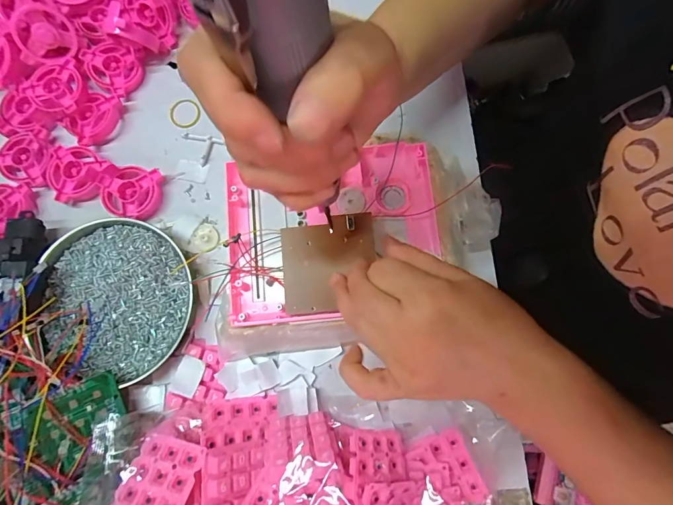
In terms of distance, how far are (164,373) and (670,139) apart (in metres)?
0.367

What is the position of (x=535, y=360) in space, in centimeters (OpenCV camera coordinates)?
(11.5, 6.2, 21.9)

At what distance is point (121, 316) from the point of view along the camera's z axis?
0.317 m

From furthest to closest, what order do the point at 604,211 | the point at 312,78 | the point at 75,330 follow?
the point at 75,330 → the point at 604,211 → the point at 312,78

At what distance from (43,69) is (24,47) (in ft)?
0.067

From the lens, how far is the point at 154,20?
36.8 cm

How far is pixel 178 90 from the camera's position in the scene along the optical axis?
374mm

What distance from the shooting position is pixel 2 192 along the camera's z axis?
1.116 ft

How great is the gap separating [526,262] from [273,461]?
257mm

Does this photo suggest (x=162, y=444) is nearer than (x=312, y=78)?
No

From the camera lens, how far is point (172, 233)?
1.125ft

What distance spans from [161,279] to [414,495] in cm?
25.1

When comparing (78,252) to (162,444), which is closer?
(162,444)

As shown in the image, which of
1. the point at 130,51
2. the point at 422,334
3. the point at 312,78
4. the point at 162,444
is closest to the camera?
the point at 312,78

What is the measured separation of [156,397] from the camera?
31.1cm

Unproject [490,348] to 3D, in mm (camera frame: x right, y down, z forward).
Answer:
(88, 55, 217)

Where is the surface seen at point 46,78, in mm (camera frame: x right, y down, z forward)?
(-266, -159, 350)

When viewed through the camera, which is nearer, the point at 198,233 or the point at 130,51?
the point at 198,233

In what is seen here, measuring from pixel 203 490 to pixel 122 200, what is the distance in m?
0.242

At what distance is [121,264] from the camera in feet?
1.040

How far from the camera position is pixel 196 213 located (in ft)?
1.140

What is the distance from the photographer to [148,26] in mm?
371

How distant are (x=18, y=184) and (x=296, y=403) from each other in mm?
315
